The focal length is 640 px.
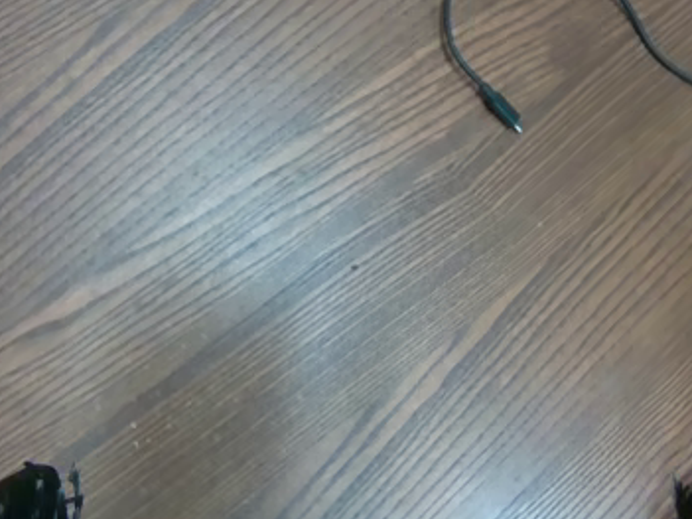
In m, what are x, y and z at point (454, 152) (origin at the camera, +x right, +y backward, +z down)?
(0.072, -0.422, -0.070)

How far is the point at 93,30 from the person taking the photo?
39.2cm

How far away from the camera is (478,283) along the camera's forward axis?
0.418 metres

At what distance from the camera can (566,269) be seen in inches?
16.88

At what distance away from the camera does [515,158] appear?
0.429m

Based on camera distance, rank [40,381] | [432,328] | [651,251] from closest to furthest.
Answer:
[40,381], [432,328], [651,251]

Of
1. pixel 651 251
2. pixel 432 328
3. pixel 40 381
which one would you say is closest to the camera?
pixel 40 381

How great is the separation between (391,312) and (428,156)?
0.105m

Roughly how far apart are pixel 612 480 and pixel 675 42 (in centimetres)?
31.7

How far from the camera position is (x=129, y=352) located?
380mm

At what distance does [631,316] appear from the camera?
43.4 centimetres

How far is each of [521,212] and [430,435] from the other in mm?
159

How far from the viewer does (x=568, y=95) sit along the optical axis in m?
0.439

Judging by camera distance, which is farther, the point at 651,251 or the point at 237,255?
the point at 651,251

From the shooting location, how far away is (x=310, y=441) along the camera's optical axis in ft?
1.289

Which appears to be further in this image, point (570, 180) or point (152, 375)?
point (570, 180)

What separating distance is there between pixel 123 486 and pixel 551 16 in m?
0.410

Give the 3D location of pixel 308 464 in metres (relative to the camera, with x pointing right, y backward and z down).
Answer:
(-0.022, -0.391, 0.126)

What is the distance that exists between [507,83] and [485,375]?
0.646ft

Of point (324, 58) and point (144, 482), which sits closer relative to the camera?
point (144, 482)

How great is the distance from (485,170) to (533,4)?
124mm

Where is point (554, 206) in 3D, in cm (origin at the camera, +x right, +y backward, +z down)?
(14.3, -43.1, -3.6)

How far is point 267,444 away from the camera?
0.388 metres
